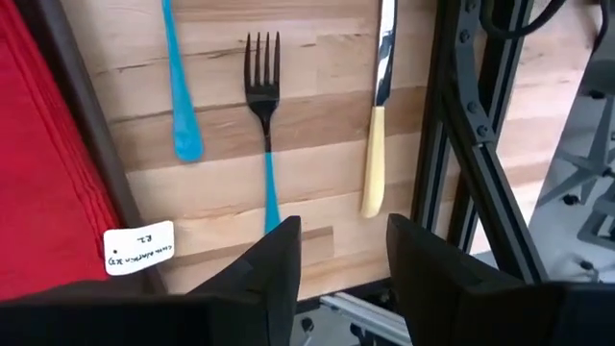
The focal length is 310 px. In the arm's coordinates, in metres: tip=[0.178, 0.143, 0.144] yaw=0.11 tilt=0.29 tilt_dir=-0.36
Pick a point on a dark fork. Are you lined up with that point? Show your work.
Dark fork: at (261, 90)
Going straight down, the gripper lands at: (273, 106)
Offset right in the picture ≈ -0.008 m
Offset up in the picture ≈ 0.013 m
Picture right, in the arm's axes = (cos(yaw), sin(yaw)) = (cos(0.11), sin(0.11)) = (0.994, 0.110)
Picture up, in the arm's axes = (-sin(yaw), cos(yaw)) = (-0.110, 0.994)
Move = offset right × picture right + offset up × picture up = -0.008 × (0.994, 0.110) + 0.013 × (-0.110, 0.994) = (-0.009, 0.012) m
New position = tip + move = (0.178, 0.143) + (-0.009, 0.012) = (0.169, 0.155) m
Distance to move = √((-0.009)² + 0.012²) = 0.015 m
Lined up (within 0.02 m)? 0.015 < 0.02, so yes
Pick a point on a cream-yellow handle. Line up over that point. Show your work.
Cream-yellow handle: at (375, 166)
Going straight down, the gripper lands at: (273, 106)
Offset right in the picture ≈ 0.092 m
Offset up in the picture ≈ -0.062 m
Picture right, in the arm's axes = (cos(yaw), sin(yaw)) = (cos(0.11), sin(0.11)) = (0.994, 0.110)
Picture up, in the arm's axes = (-sin(yaw), cos(yaw)) = (-0.110, 0.994)
Move = offset right × picture right + offset up × picture up = 0.092 × (0.994, 0.110) + (-0.062) × (-0.110, 0.994) = (0.098, -0.052) m
New position = tip + move = (0.178, 0.143) + (0.098, -0.052) = (0.276, 0.091) m
Distance to move = √(0.098² + (-0.052)²) = 0.111 m
Lined up before moving (within 0.02 m)? 0.111 ≥ 0.02, so no
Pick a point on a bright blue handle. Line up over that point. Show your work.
Bright blue handle: at (186, 134)
Going straight down, the gripper lands at: (273, 106)
Offset right in the picture ≈ -0.067 m
Offset up in the picture ≈ -0.015 m
Picture right, in the arm's axes = (cos(yaw), sin(yaw)) = (cos(0.11), sin(0.11)) = (0.994, 0.110)
Picture up, in the arm's axes = (-sin(yaw), cos(yaw)) = (-0.110, 0.994)
Move = offset right × picture right + offset up × picture up = -0.067 × (0.994, 0.110) + (-0.015) × (-0.110, 0.994) = (-0.065, -0.022) m
New position = tip + move = (0.178, 0.143) + (-0.065, -0.022) = (0.113, 0.121) m
Distance to move = √((-0.065)² + (-0.022)²) = 0.069 m
Lined up before moving (within 0.02 m)? 0.069 ≥ 0.02, so no
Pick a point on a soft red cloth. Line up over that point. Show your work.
Soft red cloth: at (56, 210)
Going straight down, the gripper lands at: (273, 106)
Offset right in the picture ≈ -0.165 m
Offset up in the picture ≈ -0.059 m
Picture right, in the arm's axes = (cos(yaw), sin(yaw)) = (cos(0.11), sin(0.11)) = (0.994, 0.110)
Picture up, in the arm's axes = (-sin(yaw), cos(yaw)) = (-0.110, 0.994)
Move = offset right × picture right + offset up × picture up = -0.165 × (0.994, 0.110) + (-0.059) × (-0.110, 0.994) = (-0.158, -0.077) m
New position = tip + move = (0.178, 0.143) + (-0.158, -0.077) = (0.020, 0.066) m
Distance to move = √((-0.158)² + (-0.077)²) = 0.176 m
Lined up before moving (within 0.02 m)? 0.176 ≥ 0.02, so no
